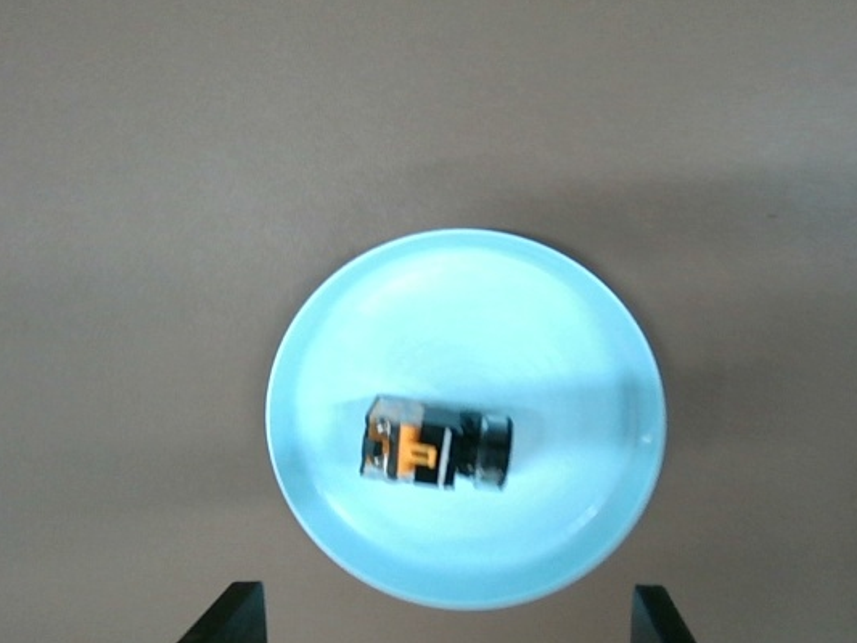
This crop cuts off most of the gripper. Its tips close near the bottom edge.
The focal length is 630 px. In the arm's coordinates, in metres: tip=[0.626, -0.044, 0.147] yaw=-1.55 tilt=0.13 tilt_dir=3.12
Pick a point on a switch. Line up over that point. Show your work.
Switch: pixel (438, 447)
Spot straight below the gripper: (466, 462)
Error right in the picture ≈ -0.012 m
Error up in the picture ≈ 0.009 m
Picture right, in the arm's axes = (cos(yaw), sin(yaw)) = (cos(-1.55), sin(-1.55)) = (0.021, -1.000)
Picture up, in the arm's axes = (-sin(yaw), cos(yaw)) = (1.000, 0.021)
Move = error right × picture right + error up × picture up = -0.012 × (0.021, -1.000) + 0.009 × (1.000, 0.021) = (0.009, 0.012) m
Target = tip + move = (0.626, -0.044) + (0.009, 0.012) = (0.635, -0.032) m
Distance to move = √(0.009² + 0.012²) = 0.015 m
Lined up already (within 0.02 m)? 0.015 < 0.02, so yes
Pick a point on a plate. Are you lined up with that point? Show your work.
Plate: pixel (597, 359)
Spot straight below the gripper: (466, 462)
Error right in the picture ≈ 0.062 m
Error up in the picture ≈ 0.043 m
Picture right, in the arm's axes = (cos(yaw), sin(yaw)) = (cos(-1.55), sin(-1.55)) = (0.021, -1.000)
Picture up, in the arm's axes = (-sin(yaw), cos(yaw)) = (1.000, 0.021)
Move = error right × picture right + error up × picture up = 0.062 × (0.021, -1.000) + 0.043 × (1.000, 0.021) = (0.044, -0.061) m
Target = tip + move = (0.626, -0.044) + (0.044, -0.061) = (0.670, -0.105) m
Distance to move = √(0.044² + (-0.061)²) = 0.075 m
Lined up (within 0.02 m)? 0.075 ≥ 0.02, so no
